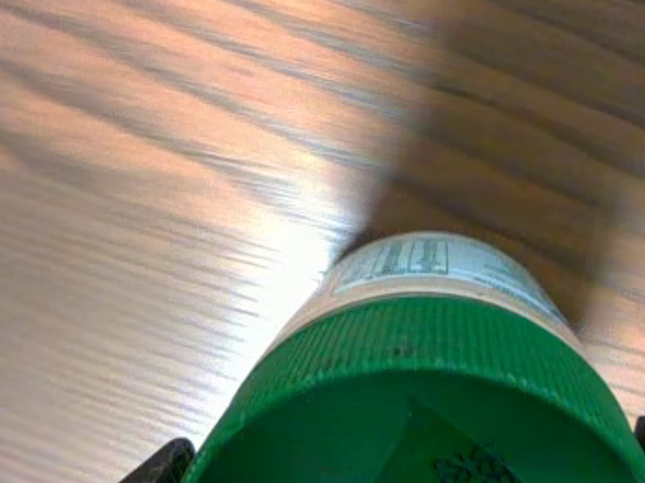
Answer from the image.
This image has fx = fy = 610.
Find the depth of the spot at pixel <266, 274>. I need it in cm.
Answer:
Around 15.5 cm.
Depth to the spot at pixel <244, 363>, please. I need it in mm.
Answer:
Somewhere near 160 mm.
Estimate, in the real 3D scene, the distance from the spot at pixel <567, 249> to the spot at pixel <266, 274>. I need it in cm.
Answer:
My estimate is 7.4 cm.
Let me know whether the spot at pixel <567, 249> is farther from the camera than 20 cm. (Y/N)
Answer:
N
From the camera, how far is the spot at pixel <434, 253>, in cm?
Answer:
The depth is 11.5 cm.
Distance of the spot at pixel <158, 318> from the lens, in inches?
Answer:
Maybe 6.5 in.
